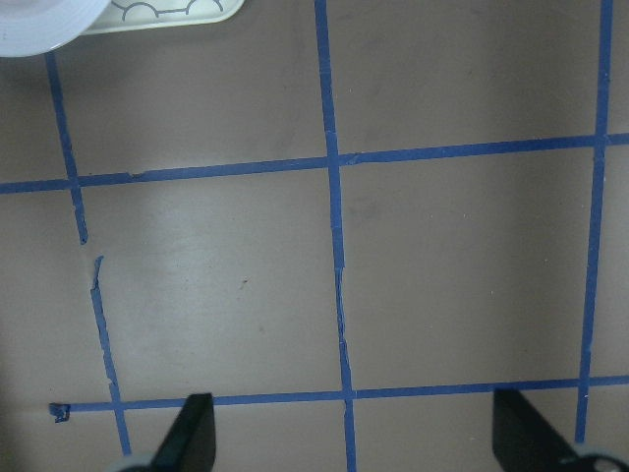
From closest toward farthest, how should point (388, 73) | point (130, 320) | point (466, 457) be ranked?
point (388, 73), point (130, 320), point (466, 457)

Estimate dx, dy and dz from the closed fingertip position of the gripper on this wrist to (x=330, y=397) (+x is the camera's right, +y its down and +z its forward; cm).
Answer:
(0.0, 11.2, 31.4)

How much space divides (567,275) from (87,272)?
464 millimetres

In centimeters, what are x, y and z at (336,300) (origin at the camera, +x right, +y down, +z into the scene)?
(1.6, 6.6, 44.8)

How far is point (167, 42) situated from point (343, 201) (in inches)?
8.20

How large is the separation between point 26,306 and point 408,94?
42.4 centimetres

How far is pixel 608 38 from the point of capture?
38.3 cm

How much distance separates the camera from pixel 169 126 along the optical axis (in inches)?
16.24

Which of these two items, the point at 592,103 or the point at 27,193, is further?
the point at 27,193

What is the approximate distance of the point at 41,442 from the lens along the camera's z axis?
1.621 ft

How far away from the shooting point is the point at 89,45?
0.399 metres

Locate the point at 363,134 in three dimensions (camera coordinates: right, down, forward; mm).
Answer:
(39, -89, 409)

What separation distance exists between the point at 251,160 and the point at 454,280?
0.737ft

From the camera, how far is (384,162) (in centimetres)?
41.4

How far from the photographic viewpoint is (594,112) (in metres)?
0.398

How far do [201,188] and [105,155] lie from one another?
3.65 inches

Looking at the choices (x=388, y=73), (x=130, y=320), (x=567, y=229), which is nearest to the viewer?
(x=388, y=73)

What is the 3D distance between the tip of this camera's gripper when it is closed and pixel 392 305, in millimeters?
294

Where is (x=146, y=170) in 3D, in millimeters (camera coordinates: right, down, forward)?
(-161, -58, 422)

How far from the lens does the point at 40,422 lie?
487mm

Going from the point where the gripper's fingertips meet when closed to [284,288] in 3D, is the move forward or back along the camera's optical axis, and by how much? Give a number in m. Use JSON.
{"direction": "forward", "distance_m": 0.287}

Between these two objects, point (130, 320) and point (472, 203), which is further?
point (130, 320)

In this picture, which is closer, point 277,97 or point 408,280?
point 277,97

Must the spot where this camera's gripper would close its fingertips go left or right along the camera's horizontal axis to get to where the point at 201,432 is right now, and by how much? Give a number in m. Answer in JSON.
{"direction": "left", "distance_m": 0.045}

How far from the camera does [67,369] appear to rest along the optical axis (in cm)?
46.9

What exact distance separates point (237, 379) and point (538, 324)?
0.307 m

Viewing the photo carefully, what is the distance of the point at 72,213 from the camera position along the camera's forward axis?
0.431m
